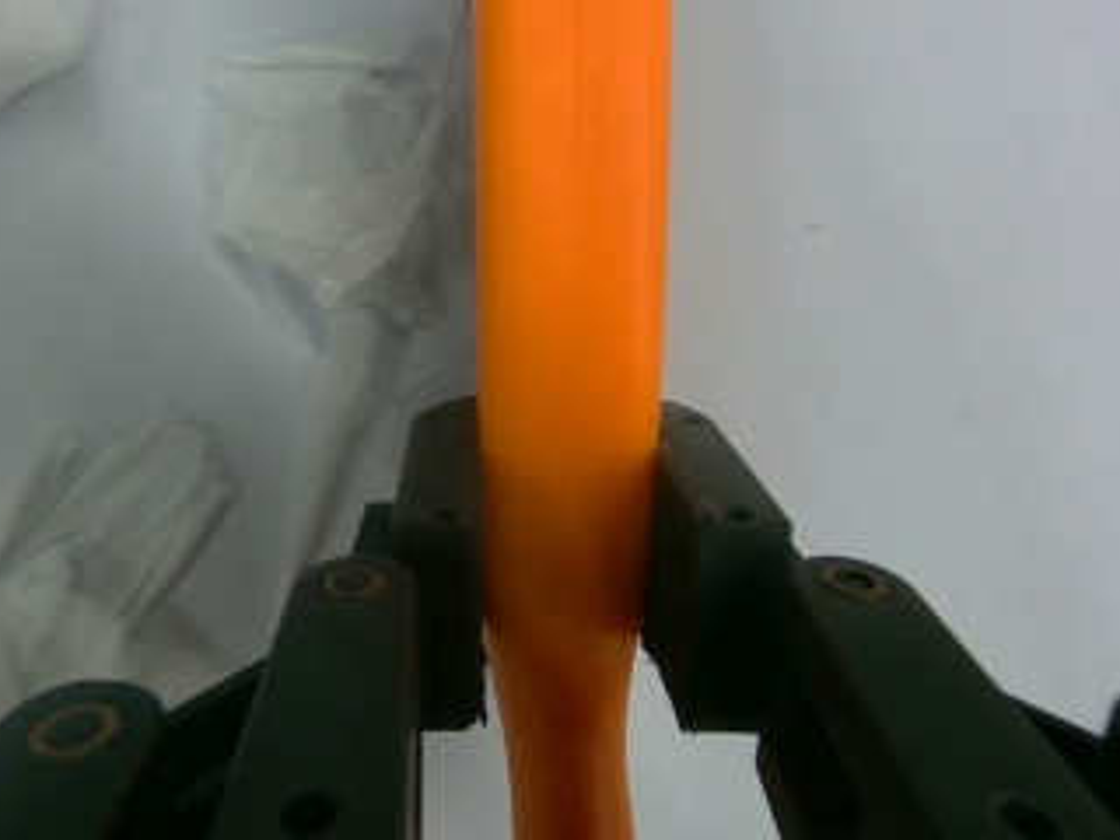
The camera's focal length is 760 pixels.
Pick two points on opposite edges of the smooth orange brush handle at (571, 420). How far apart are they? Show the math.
Actual span ≈ 2.1 cm
Endpoints: (481, 420), (656, 420)
Span in pixels = 656 - 481 = 175 px
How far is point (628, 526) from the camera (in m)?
0.092
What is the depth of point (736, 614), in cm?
7.6
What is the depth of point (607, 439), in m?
0.089
